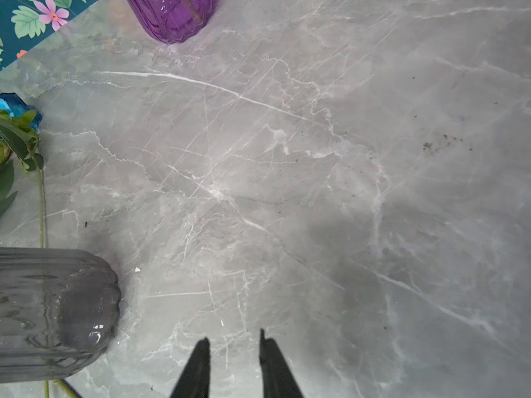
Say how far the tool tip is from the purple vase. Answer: around 339 mm
